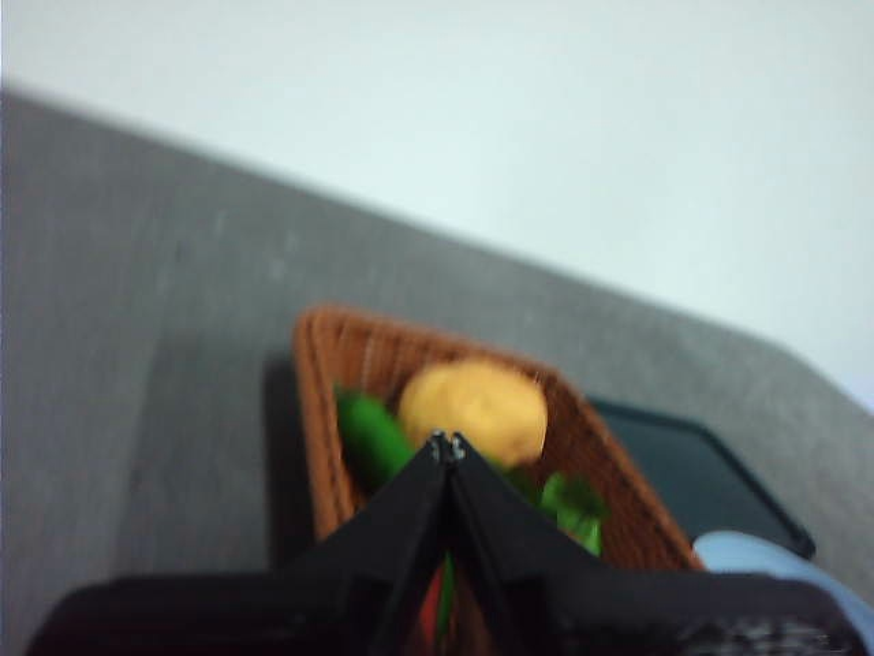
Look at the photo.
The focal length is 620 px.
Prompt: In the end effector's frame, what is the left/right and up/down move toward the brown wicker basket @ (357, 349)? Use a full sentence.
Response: The alignment correction needed for the brown wicker basket @ (357, 349) in the gripper frame is 5.4 cm left and 7.0 cm down.

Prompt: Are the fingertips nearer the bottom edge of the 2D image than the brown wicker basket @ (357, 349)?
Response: Yes.

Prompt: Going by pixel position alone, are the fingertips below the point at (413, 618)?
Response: No.

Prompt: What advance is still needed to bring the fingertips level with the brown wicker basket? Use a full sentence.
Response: The fingertips would draw level with the brown wicker basket after a forward move of 22.9 cm.

